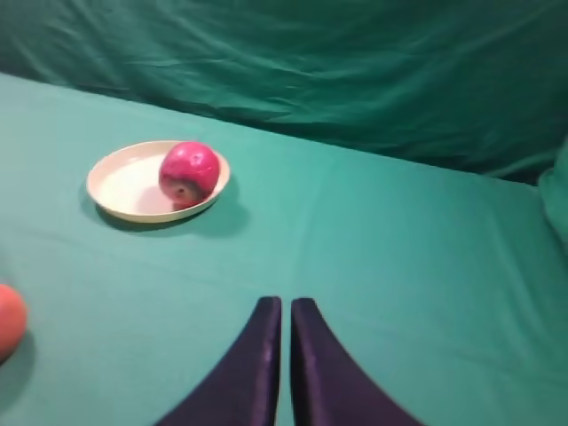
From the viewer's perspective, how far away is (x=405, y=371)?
1.325ft

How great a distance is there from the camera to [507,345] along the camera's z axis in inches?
17.07

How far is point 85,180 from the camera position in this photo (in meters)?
0.615

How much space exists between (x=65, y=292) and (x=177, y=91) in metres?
0.467

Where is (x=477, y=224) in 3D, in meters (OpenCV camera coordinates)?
(0.258, 0.025, 0.583)

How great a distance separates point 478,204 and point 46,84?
2.665ft

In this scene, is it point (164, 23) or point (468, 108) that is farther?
point (164, 23)

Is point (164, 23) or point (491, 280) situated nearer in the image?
point (491, 280)

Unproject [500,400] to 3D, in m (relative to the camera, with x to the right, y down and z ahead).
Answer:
(0.191, 0.171, 0.387)

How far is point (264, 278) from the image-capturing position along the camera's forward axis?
485mm

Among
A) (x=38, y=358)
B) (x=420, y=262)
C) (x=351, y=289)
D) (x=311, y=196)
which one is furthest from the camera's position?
(x=311, y=196)

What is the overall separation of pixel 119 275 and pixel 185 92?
1.425 ft

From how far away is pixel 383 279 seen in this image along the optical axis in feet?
1.623

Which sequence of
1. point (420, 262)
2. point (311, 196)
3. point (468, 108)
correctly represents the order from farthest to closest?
1. point (468, 108)
2. point (311, 196)
3. point (420, 262)

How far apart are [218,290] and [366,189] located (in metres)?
0.276

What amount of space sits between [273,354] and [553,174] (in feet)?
2.270

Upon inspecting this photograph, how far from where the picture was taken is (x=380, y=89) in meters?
0.692

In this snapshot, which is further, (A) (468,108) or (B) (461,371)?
(A) (468,108)

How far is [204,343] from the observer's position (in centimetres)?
41.6

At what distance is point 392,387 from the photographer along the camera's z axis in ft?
1.281

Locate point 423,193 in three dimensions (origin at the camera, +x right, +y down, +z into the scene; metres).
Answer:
(0.203, -0.019, 0.634)

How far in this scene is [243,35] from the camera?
71.8 cm

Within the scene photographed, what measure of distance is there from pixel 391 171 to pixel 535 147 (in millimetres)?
218
